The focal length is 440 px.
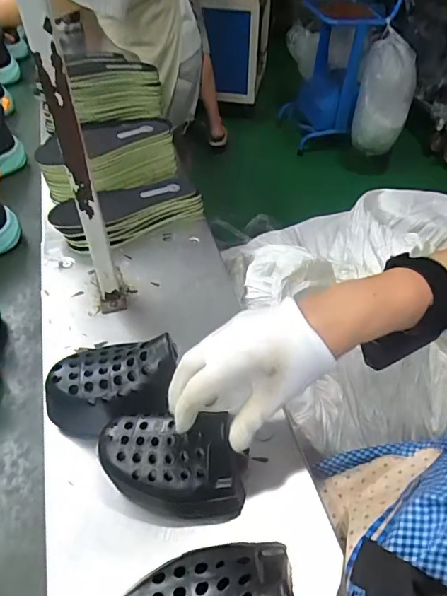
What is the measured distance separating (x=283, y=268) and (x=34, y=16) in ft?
1.069

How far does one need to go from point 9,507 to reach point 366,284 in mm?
373

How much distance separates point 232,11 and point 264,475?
2.171 metres

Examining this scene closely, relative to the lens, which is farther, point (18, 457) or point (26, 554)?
point (18, 457)

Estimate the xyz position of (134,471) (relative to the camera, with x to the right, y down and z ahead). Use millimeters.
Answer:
(-73, 143, 355)

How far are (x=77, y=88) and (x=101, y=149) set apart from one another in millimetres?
158

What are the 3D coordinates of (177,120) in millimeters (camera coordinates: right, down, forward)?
(-135, -526, 1372)

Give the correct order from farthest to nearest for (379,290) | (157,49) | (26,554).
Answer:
(157,49) → (26,554) → (379,290)

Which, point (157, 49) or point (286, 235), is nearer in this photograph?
point (286, 235)

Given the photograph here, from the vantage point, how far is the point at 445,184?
2.142 meters

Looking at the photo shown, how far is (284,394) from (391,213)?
70.5 centimetres

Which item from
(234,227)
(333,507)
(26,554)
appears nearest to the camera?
(26,554)

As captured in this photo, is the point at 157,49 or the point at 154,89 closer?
the point at 154,89

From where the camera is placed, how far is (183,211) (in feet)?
2.171

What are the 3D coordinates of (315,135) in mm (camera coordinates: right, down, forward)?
(449, -782, 2205)

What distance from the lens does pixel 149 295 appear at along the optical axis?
57.1cm

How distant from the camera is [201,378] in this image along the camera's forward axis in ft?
1.059

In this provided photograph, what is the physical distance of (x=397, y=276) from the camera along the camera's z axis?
1.101 ft

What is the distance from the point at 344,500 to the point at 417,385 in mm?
259

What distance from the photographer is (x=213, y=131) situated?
2.141 metres

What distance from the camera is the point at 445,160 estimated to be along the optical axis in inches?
84.76

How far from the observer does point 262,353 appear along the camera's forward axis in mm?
313

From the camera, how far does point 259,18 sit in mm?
2140
